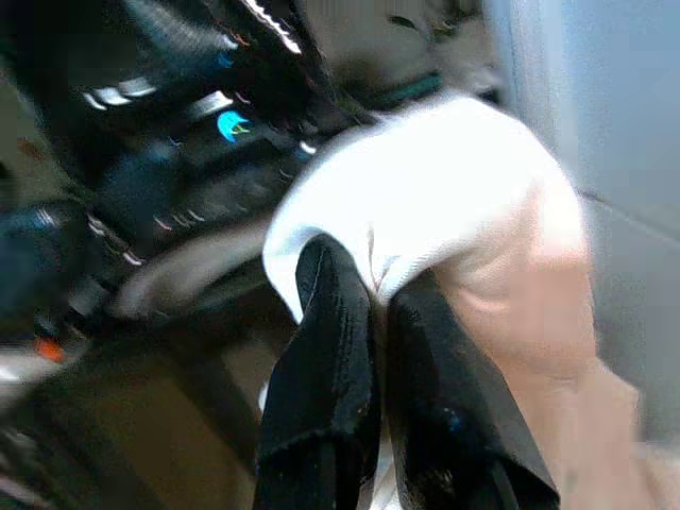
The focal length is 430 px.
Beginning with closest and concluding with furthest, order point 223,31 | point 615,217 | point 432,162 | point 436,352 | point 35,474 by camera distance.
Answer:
point 436,352 → point 432,162 → point 615,217 → point 35,474 → point 223,31

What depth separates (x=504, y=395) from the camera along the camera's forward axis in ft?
0.20

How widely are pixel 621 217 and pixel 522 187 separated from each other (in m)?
0.21

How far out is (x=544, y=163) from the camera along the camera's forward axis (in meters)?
0.10

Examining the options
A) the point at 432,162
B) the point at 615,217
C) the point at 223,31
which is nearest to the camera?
the point at 432,162

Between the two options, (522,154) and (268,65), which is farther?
(268,65)

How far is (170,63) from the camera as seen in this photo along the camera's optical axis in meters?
0.66

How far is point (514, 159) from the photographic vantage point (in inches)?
3.55

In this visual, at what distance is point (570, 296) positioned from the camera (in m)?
0.10

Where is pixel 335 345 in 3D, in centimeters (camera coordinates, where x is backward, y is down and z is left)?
(-6.4, 1.4, 0.0)

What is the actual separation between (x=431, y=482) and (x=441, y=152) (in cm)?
5.9

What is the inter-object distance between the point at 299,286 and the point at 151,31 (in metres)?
0.70

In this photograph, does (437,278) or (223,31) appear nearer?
(437,278)

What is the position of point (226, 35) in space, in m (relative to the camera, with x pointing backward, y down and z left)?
(-0.644, -0.319, 0.164)

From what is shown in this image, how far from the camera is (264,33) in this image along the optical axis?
2.125 feet

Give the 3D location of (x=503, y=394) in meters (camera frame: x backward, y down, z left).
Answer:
(-0.060, 0.021, -0.024)

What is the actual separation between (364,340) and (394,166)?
0.125 feet

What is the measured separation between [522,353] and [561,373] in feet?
0.06

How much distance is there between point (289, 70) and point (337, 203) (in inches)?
25.73

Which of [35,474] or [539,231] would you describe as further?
[35,474]

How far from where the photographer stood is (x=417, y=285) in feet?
0.25

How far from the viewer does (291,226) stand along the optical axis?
10.2 cm

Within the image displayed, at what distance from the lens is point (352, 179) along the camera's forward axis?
9.0 centimetres
